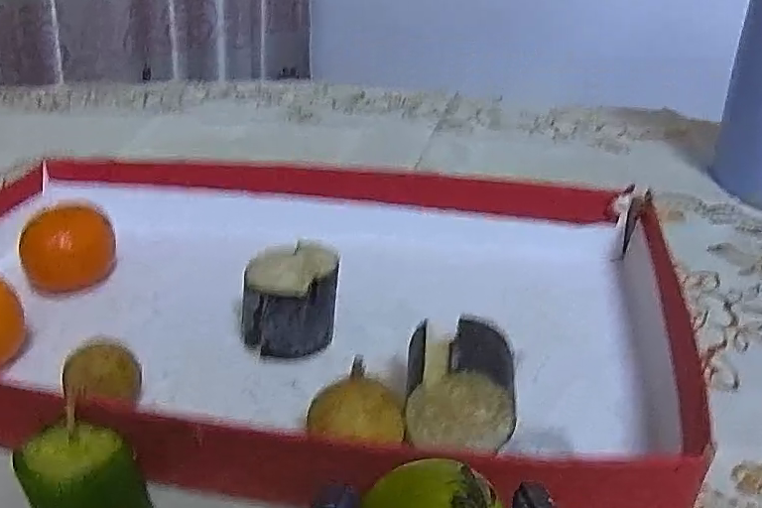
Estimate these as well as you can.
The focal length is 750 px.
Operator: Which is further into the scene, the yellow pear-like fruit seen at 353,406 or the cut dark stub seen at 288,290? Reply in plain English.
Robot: In this photo, of the yellow pear-like fruit seen at 353,406 and the cut dark stub seen at 288,290, the more distant one is the cut dark stub.
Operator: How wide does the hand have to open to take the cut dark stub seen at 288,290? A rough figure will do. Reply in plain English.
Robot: Measured across, the cut dark stub seen at 288,290 comes to 0.03 meters.
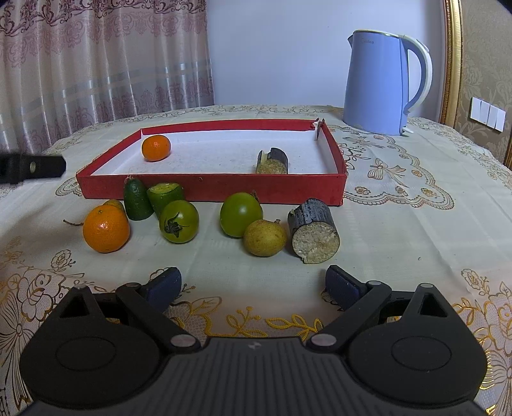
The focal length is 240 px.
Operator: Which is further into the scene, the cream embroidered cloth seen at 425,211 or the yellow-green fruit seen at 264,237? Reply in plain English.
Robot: In this photo, of the cream embroidered cloth seen at 425,211 and the yellow-green fruit seen at 264,237, the more distant one is the cream embroidered cloth.
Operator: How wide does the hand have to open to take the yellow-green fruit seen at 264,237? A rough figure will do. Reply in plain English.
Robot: Measured across, the yellow-green fruit seen at 264,237 comes to 0.03 meters.
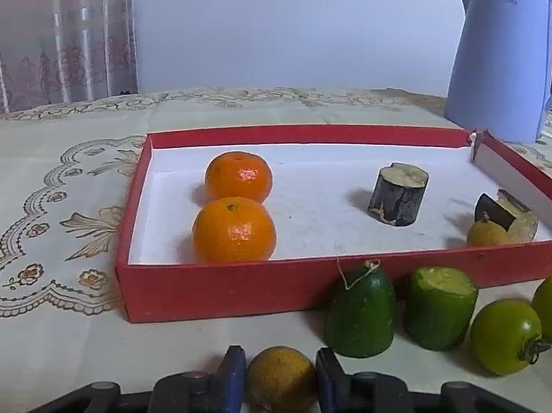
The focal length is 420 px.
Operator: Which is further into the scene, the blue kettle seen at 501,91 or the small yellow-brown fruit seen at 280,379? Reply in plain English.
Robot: In this photo, of the blue kettle seen at 501,91 and the small yellow-brown fruit seen at 280,379, the more distant one is the blue kettle.
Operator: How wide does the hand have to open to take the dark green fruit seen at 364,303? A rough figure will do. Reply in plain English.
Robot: Measured across, the dark green fruit seen at 364,303 comes to 0.03 meters.
